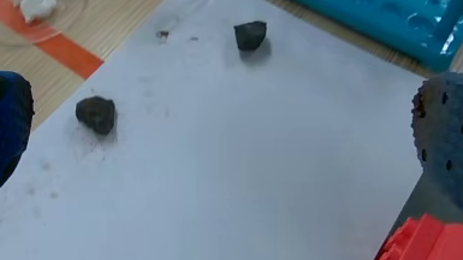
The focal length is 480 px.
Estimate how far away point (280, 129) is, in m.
0.301
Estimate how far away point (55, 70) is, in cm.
34.1
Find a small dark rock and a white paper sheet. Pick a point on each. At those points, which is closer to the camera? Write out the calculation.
Small dark rock: at (95, 112), depth ≈ 29.8 cm
White paper sheet: at (202, 241), depth ≈ 26.5 cm
Comparison: 26.5 < 29.8
Answer: white paper sheet
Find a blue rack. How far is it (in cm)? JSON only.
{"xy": [405, 16], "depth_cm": 32.9}
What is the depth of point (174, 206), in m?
0.278
